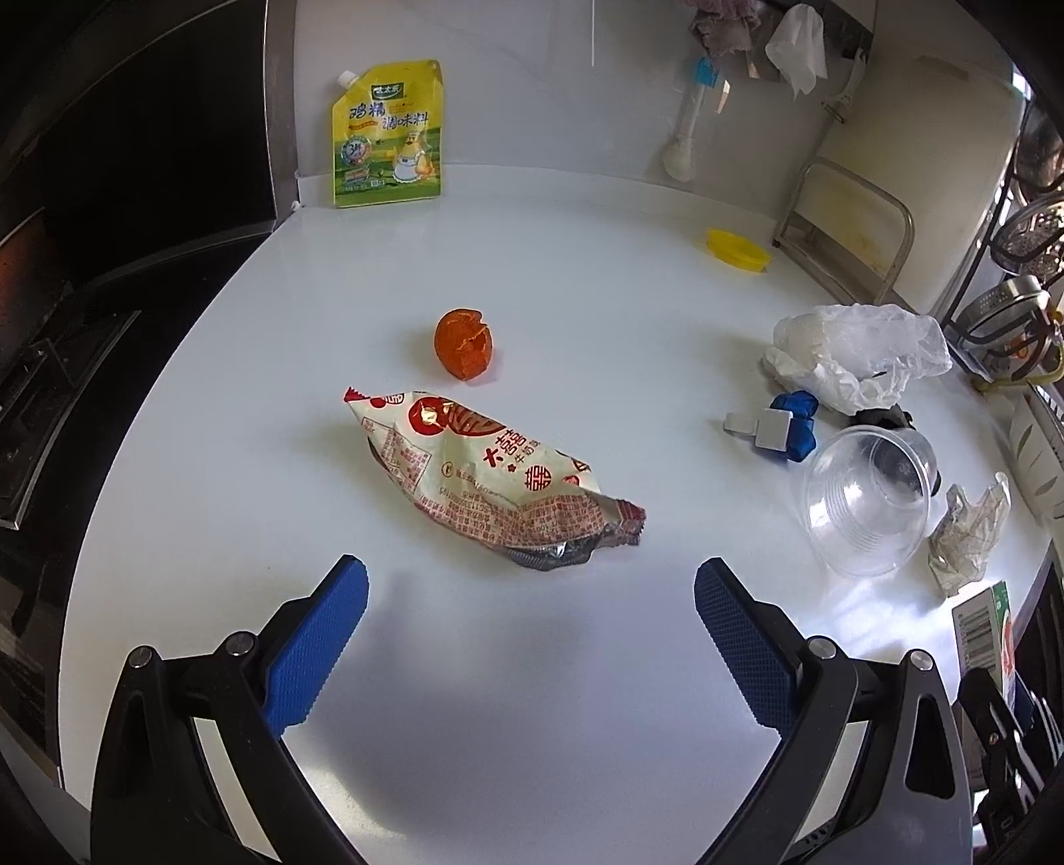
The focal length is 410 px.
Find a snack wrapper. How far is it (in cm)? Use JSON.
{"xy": [482, 478], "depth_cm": 14.2}
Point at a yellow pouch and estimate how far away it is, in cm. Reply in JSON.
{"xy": [390, 115], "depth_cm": 32.0}
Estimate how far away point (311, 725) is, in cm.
9.6
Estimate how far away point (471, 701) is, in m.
0.111
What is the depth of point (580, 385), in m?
0.212
